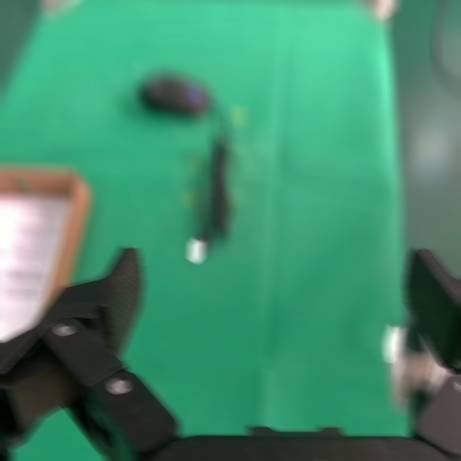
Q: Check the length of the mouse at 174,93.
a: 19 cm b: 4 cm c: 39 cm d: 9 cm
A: d
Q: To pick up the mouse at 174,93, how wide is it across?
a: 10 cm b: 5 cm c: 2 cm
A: b
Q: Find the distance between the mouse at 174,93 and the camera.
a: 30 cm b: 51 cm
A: b
